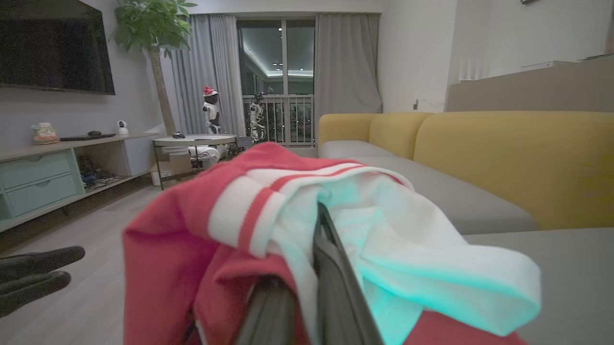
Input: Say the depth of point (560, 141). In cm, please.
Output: Depth: 74.7 cm.
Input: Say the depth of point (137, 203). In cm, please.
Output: Depth: 187.6 cm.
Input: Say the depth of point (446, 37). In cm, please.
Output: Depth: 192.4 cm.
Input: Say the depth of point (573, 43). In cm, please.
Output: Depth: 119.7 cm.
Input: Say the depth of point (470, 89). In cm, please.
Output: Depth: 162.6 cm.
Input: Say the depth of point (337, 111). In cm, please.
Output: Depth: 367.2 cm.
